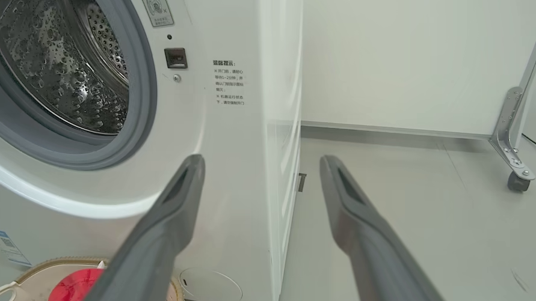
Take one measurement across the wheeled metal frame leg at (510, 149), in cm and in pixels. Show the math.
Actual size ≈ 25.7 cm
Edges: (504, 99), (516, 191)
Size in the image = √((516 - 504)² + (191 - 99)²) = 93 px
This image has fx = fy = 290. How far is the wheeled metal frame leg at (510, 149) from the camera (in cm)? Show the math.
Depth = focal length · actual size / size in the image = 290 · 25.7 / 93 = 80.1 cm
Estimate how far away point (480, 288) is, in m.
0.55
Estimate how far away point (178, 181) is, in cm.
9.7
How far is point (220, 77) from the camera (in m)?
0.29
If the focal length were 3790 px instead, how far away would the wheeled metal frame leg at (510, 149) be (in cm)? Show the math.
Depth = focal length · actual size / size in the image = 3790 · 25.7 / 93 = 1047.3 cm
